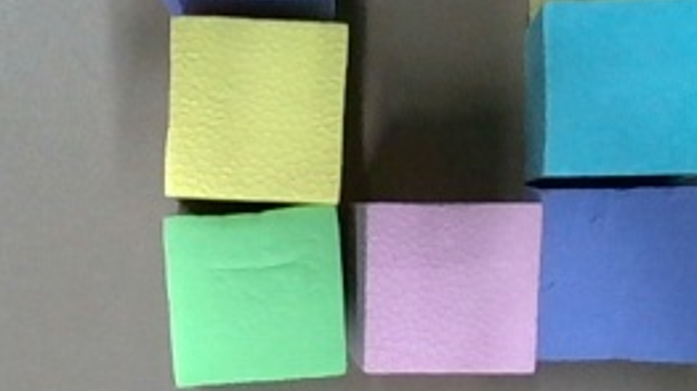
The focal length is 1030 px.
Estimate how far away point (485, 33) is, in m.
0.403
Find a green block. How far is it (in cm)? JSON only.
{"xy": [251, 280], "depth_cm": 35.8}
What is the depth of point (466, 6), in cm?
40.1
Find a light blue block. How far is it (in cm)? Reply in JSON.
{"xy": [631, 75], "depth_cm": 34.6}
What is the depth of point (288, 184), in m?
0.350
